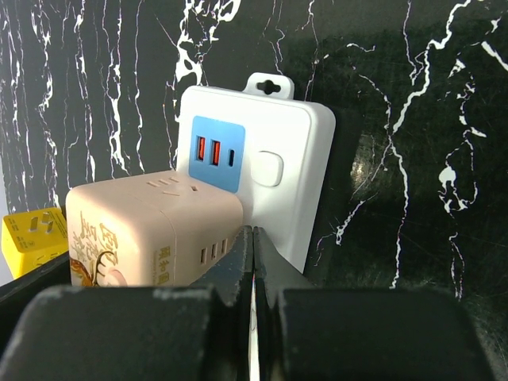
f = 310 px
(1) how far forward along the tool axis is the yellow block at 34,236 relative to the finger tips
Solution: 113 mm
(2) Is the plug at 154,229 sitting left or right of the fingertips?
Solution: Left
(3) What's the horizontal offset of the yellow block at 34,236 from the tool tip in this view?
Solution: 257 mm to the left
